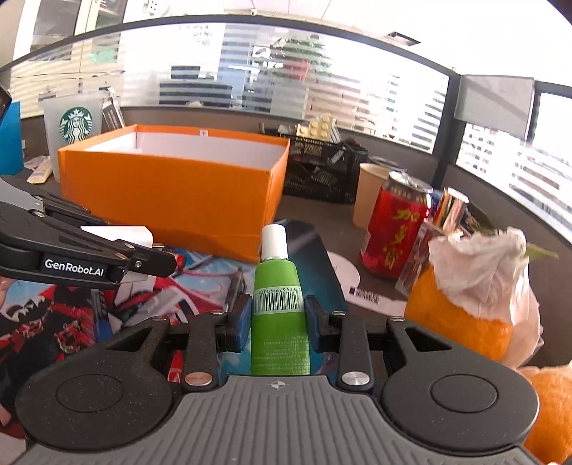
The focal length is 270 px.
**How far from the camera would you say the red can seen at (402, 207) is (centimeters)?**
25.6

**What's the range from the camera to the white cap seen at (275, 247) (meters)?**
0.162

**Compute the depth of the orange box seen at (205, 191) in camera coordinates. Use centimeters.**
24.7

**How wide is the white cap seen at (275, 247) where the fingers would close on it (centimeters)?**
1.5

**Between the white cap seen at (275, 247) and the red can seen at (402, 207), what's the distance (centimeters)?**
16.6

